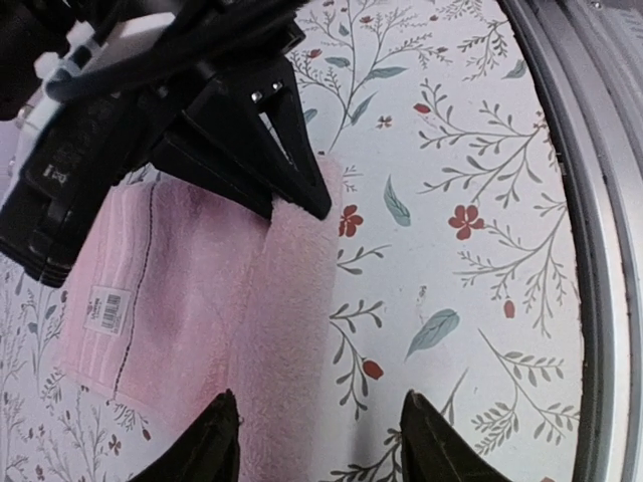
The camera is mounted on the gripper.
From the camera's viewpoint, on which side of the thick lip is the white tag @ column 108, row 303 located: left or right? left
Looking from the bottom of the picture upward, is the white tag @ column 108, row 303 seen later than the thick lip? no
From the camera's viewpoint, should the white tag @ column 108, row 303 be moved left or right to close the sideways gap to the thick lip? right
